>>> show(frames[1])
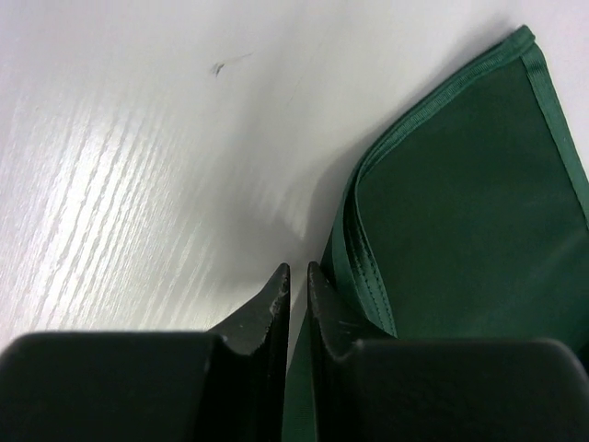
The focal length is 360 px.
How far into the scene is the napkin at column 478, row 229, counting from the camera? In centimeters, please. 17.3
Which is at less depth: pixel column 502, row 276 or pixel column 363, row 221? pixel column 363, row 221
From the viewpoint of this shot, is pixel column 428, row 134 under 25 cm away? yes
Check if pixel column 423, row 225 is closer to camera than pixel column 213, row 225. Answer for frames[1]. no
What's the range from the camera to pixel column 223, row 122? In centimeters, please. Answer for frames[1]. 13.0
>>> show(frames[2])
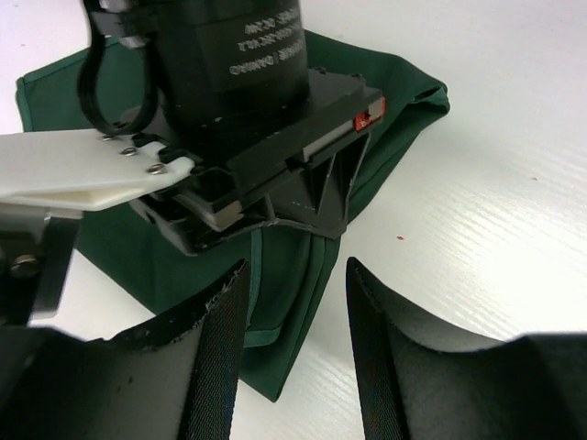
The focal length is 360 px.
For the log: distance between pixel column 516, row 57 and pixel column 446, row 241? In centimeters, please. 12.3
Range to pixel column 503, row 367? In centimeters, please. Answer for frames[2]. 4.0
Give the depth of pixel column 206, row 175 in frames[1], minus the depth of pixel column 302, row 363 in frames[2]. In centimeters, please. -8.9
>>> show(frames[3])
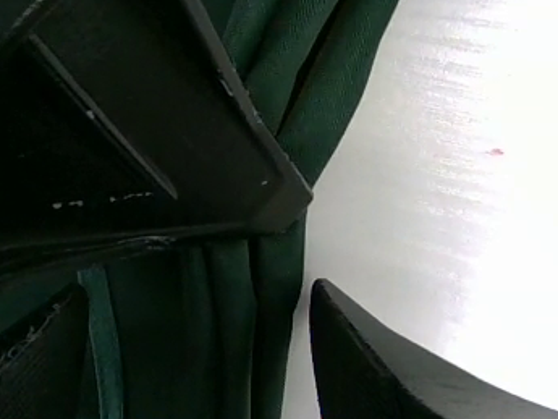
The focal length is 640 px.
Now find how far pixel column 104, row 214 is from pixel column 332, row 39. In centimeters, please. 6.9
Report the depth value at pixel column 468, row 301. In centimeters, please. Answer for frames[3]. 15.2
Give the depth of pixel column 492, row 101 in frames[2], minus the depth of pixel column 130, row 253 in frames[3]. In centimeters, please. 10.3
